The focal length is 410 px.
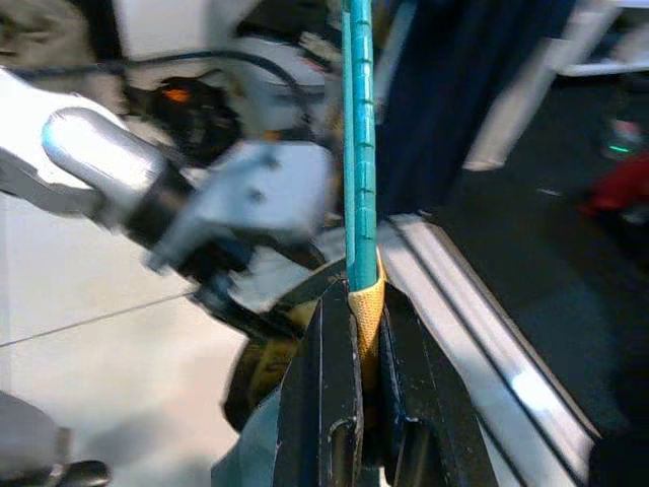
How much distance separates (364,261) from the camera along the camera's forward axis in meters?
0.081

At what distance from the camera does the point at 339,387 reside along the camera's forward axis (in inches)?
2.63

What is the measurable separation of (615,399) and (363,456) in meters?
1.200

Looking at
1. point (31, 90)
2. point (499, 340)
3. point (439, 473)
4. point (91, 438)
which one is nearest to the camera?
point (439, 473)

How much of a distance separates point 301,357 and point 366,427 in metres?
0.018

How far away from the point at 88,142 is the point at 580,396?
1.157 metres

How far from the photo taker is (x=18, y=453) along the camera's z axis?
48.2 centimetres

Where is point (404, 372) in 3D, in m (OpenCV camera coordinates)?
(0.014, 0.024, 0.070)

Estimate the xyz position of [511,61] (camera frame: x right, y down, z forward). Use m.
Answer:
(0.281, -0.257, 0.610)

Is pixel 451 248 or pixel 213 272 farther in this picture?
pixel 451 248

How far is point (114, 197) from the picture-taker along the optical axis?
0.785ft

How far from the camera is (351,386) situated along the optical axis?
0.067m

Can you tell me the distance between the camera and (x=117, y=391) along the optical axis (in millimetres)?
843

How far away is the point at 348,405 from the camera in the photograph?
64 millimetres

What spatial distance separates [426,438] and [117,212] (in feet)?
0.765

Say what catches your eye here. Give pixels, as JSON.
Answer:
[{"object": "teal bar", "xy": [359, 152]}, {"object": "yellow band", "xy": [367, 309]}]

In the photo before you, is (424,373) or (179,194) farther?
(179,194)

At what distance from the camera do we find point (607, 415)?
969mm
